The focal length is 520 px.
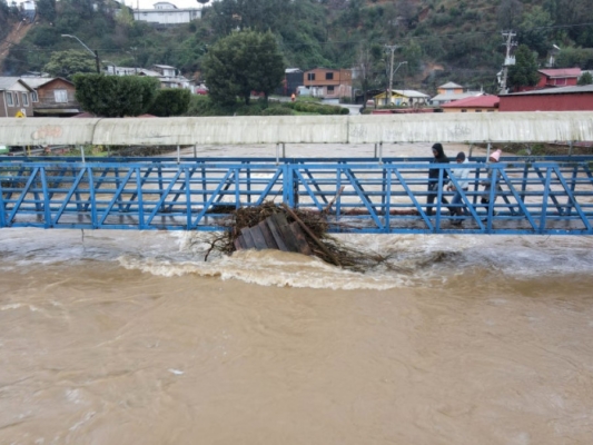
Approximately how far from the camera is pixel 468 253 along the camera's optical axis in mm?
10673

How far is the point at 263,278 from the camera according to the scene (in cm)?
838

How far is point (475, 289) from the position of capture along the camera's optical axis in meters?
8.56

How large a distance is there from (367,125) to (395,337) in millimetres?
3381

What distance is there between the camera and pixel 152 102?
110 ft

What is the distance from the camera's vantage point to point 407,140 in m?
8.31

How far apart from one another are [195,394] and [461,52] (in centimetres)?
7942

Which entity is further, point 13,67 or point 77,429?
point 13,67

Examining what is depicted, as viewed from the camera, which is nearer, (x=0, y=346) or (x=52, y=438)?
(x=52, y=438)

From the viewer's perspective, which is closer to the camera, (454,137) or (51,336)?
(51,336)

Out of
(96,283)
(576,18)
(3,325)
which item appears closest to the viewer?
(3,325)

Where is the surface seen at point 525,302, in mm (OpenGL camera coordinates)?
(3469, -1206, -8074)

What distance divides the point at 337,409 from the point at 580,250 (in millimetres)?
7891

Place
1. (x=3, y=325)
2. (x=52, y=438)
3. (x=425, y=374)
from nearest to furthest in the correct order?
(x=52, y=438) < (x=425, y=374) < (x=3, y=325)

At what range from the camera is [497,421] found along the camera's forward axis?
5.15m

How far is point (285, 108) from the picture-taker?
51494mm

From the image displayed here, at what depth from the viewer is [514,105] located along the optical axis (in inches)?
1335

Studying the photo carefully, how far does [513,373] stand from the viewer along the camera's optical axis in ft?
19.7

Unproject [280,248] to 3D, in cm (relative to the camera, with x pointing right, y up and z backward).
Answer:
(-26, -43, -856)

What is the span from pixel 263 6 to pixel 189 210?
75.2 metres

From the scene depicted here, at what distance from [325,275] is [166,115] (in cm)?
3059

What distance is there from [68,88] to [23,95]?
169 inches

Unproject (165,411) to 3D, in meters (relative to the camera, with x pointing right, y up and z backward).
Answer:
(-1.33, -1.91, -5.25)
